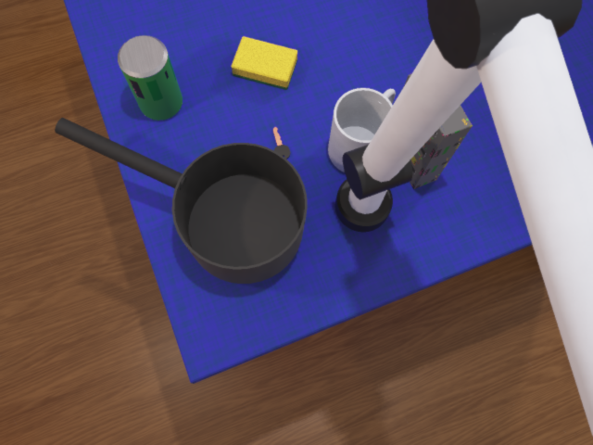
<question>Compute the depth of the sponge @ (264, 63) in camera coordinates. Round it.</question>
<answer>Approx. 84 centimeters.</answer>
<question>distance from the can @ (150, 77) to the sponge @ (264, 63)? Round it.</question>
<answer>Approx. 19 centimeters.</answer>
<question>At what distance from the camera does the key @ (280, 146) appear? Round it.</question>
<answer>Approx. 82 centimeters.</answer>
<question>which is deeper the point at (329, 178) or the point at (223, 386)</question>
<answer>The point at (223, 386).</answer>
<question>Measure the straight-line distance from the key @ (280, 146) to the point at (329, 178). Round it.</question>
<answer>Approx. 9 centimeters.</answer>
